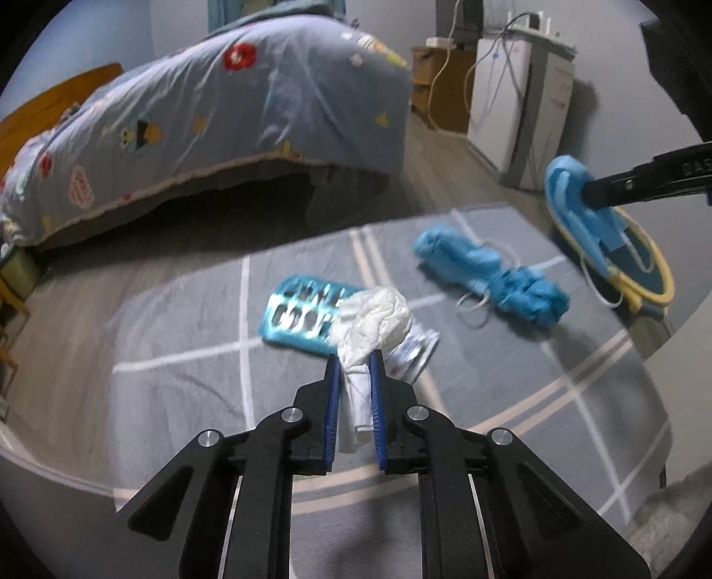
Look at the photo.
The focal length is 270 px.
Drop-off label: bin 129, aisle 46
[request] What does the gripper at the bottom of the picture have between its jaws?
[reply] A crumpled white tissue
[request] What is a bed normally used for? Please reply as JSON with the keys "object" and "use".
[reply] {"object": "bed", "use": "sleeping or resting"}
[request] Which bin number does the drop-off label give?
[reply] Bin 129
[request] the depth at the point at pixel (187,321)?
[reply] 0.221 m.
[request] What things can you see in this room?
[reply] There is a bed with a patterned cover, a white appliance, a wooden cabinet, a table with a grey checked cloth, some crumpled blue items, a blister pack and a black gripper.
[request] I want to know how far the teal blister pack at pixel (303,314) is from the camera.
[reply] 0.217 m.
